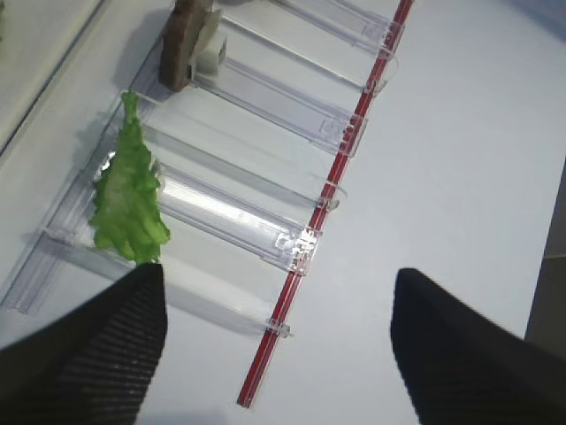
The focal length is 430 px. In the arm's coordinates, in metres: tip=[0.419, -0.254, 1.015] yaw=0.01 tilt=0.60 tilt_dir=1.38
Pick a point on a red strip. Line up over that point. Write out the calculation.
Red strip: pixel (270, 338)
Where the gripper would land: (243, 290)
Error right in the picture ≈ 0.021 m
Error up in the picture ≈ -0.035 m
Picture right, in the arm's axes = (cos(yaw), sin(yaw)) = (cos(0.01), sin(0.01)) = (1.000, 0.010)
Picture up, in the arm's axes = (-sin(yaw), cos(yaw)) = (-0.010, 1.000)
Move = error right × picture right + error up × picture up = 0.021 × (1.000, 0.010) + (-0.035) × (-0.010, 1.000) = (0.021, -0.035) m
New position = tip + move = (0.419, -0.254) + (0.021, -0.035) = (0.440, -0.289) m
Distance to move = √(0.021² + (-0.035)²) = 0.041 m
Lined up to begin with (within 0.02 m)? 0.041 ≥ 0.02, so no
